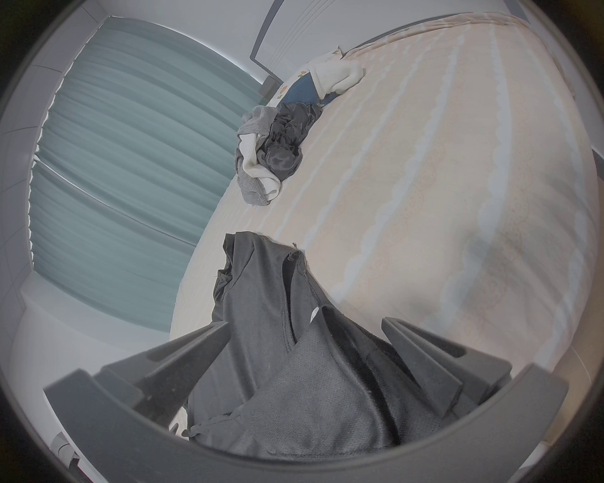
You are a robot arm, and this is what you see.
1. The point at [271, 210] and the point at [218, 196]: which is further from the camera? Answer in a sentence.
Given the point at [271, 210] and the point at [218, 196], the farther one from the lens is the point at [218, 196].
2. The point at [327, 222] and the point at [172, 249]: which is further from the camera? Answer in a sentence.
Given the point at [327, 222] and the point at [172, 249], the farther one from the lens is the point at [172, 249].
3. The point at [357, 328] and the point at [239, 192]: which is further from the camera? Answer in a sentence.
Given the point at [357, 328] and the point at [239, 192], the farther one from the lens is the point at [239, 192].
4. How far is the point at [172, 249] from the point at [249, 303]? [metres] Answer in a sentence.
The point at [249, 303] lies at a distance from the point at [172, 249] of about 1.798 m.
